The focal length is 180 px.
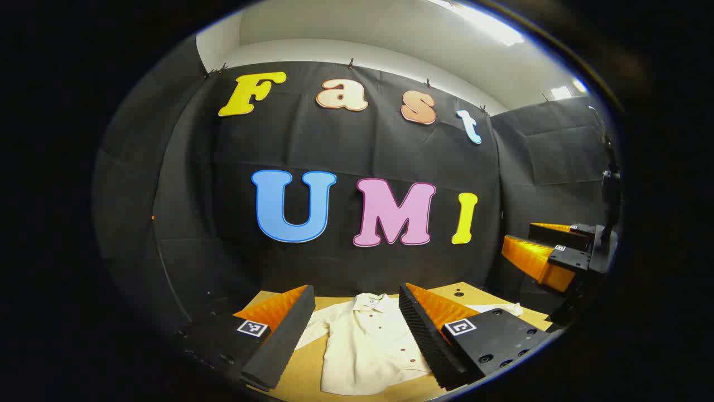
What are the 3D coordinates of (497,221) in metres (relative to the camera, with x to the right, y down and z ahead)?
(0.839, 0.105, 0.813)

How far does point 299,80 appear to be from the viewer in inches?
24.79

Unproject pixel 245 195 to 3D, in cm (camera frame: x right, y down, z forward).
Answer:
(-45.3, -4.7, 62.8)

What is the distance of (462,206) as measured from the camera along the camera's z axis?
30.34 inches

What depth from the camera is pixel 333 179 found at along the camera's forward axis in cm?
67.4

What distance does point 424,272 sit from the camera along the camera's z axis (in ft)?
2.489

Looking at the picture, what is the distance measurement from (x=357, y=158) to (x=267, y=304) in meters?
0.667

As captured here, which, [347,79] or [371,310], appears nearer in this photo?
[371,310]

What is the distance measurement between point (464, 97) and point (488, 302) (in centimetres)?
131.4

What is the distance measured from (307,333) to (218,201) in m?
0.688

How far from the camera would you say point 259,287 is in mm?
671

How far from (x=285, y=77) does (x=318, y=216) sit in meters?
0.797

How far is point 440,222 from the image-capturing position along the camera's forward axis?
2.480 ft

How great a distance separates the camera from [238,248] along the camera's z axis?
0.647 metres

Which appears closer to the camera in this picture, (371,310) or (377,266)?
(371,310)

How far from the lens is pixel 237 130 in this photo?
0.598 meters

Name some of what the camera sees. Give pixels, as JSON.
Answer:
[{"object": "tan desk", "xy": [303, 379]}, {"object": "cream button-front shirt", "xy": [367, 346]}]
